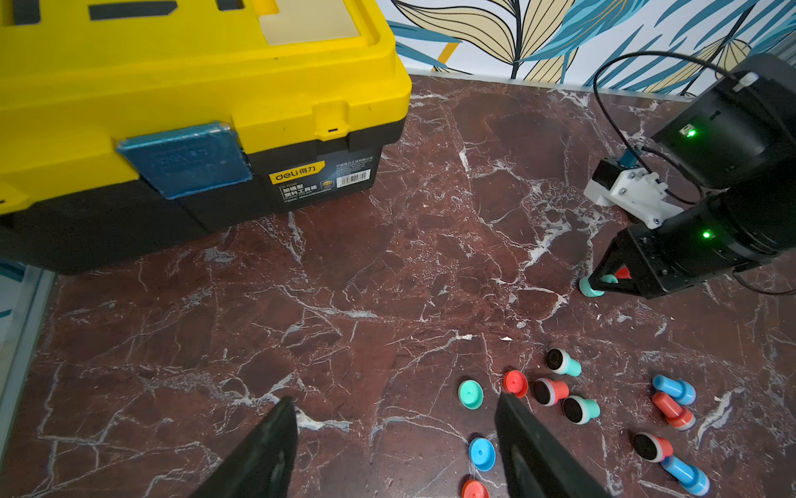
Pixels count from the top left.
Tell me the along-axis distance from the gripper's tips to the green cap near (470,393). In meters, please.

approx. 0.145 m

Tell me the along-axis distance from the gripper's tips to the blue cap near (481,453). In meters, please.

approx. 0.106 m

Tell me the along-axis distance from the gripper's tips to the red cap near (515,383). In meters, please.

approx. 0.159 m

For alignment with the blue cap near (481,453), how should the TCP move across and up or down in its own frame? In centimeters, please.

8.7 cm to the right, then 22.1 cm down

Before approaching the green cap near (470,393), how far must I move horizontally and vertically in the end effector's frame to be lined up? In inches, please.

3.2 in to the right, then 7.3 in down

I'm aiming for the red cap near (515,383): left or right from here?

right

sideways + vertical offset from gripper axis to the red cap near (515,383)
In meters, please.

0.137 m to the right, then 0.188 m down

